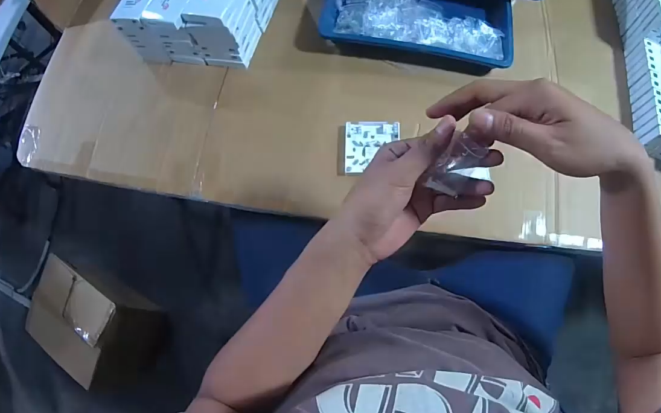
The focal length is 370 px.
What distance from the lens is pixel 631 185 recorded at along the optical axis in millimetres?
226

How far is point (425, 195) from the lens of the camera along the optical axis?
13.58 inches

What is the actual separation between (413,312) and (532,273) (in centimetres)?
26.7

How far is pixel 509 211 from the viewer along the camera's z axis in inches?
21.39

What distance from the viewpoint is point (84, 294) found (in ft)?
3.169

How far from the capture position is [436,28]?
0.589 meters

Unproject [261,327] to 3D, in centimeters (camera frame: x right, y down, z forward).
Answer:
(-6.9, 11.6, 34.4)

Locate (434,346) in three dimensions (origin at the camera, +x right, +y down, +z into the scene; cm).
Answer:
(9.8, 13.7, 33.5)

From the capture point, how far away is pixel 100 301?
95.7 centimetres

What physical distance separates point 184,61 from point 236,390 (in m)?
0.597

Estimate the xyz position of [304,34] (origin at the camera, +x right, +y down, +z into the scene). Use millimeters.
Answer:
(-55, -322, 649)

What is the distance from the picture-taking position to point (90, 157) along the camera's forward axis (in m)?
0.637

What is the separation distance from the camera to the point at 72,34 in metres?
0.724

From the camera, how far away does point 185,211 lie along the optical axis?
4.530 ft

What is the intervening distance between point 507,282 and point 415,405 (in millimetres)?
323
